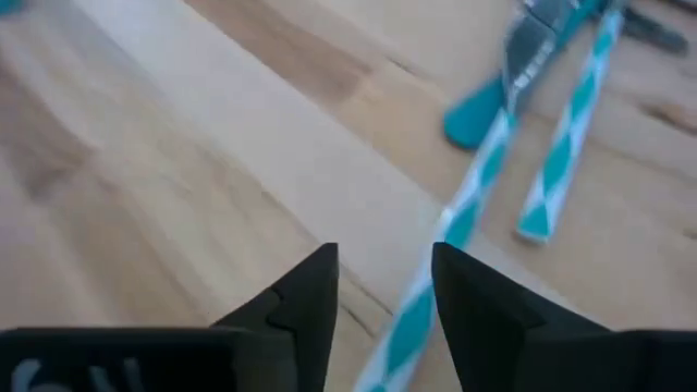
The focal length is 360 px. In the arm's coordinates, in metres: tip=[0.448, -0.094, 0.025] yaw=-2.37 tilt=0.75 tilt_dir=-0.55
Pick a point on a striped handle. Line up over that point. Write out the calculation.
Striped handle: pixel (457, 228)
Spot straight below the gripper: (397, 270)
Gap right in the picture ≈ 0.022 m
Gap up in the picture ≈ 0.014 m
Picture right, in the arm's axes = (cos(yaw), sin(yaw)) = (cos(-2.37), sin(-2.37)) = (-0.717, -0.697)
Picture up, in the arm's axes = (-sin(yaw), cos(yaw)) = (0.697, -0.717)
Move = gap right × picture right + gap up × picture up = 0.022 × (-0.717, -0.697) + 0.014 × (0.697, -0.717) = (-0.006, -0.025) m
New position = tip + move = (0.448, -0.094) + (-0.006, -0.025) = (0.442, -0.119) m
Distance to move = √((-0.006)² + (-0.025)²) = 0.026 m
Lined up before moving (within 0.02 m)? 0.026 ≥ 0.02, so no
